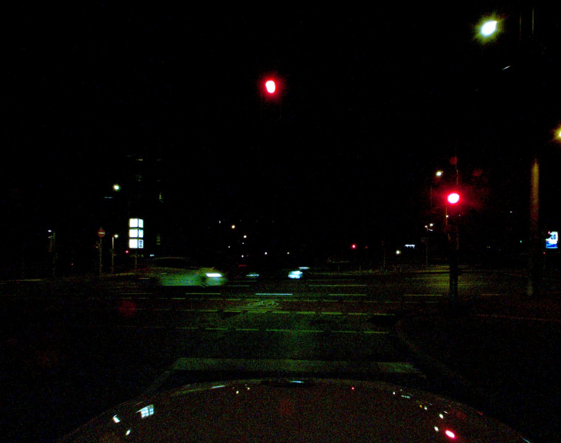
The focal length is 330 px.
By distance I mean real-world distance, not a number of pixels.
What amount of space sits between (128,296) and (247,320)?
7164 mm

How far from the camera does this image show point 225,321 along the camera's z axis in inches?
299

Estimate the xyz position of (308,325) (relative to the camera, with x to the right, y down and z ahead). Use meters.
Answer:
(0.63, 2.32, 7.20)

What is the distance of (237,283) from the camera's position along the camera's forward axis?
18.3 m

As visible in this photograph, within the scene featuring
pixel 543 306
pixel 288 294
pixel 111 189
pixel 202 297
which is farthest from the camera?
pixel 111 189

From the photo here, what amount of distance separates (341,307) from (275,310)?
2098 mm

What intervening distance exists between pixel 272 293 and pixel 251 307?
3.59 metres

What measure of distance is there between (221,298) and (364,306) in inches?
204

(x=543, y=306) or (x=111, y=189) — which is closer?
(x=543, y=306)

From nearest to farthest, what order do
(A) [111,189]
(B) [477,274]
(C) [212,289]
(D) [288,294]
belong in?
(D) [288,294] → (C) [212,289] → (B) [477,274] → (A) [111,189]

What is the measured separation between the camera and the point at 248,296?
12.5m

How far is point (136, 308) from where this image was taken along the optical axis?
373 inches

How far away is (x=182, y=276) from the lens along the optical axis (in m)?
15.5

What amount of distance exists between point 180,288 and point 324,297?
7.66 metres

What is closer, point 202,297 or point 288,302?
point 288,302

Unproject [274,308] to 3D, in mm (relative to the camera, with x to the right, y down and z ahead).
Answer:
(-208, 2565, 9645)

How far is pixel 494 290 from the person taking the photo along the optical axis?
44.5ft

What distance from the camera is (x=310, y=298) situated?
11.9 metres

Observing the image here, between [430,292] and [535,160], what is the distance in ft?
19.4

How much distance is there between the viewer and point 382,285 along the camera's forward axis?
16.6 meters

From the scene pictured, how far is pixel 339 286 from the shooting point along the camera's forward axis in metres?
16.0

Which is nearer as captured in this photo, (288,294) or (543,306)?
(543,306)

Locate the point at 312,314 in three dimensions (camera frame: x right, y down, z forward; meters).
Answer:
(0.85, 2.45, 8.55)
